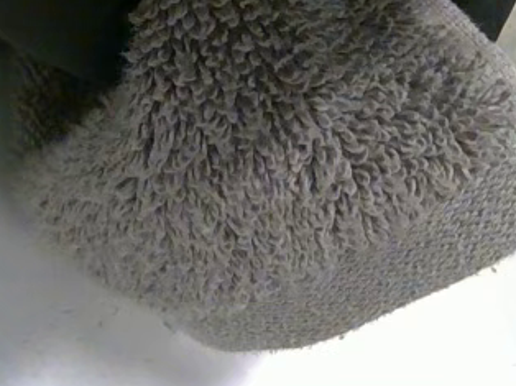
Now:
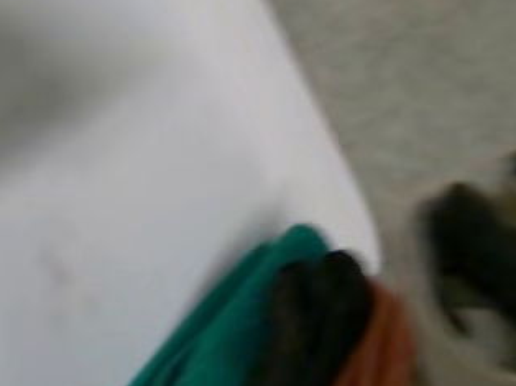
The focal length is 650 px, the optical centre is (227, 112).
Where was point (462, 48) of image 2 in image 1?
out of view
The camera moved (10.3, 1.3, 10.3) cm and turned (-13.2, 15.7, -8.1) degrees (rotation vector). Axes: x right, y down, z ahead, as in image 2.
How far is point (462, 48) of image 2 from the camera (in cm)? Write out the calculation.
In image 1: out of view, so can't triangulate
Depth ≈ 55.6 cm
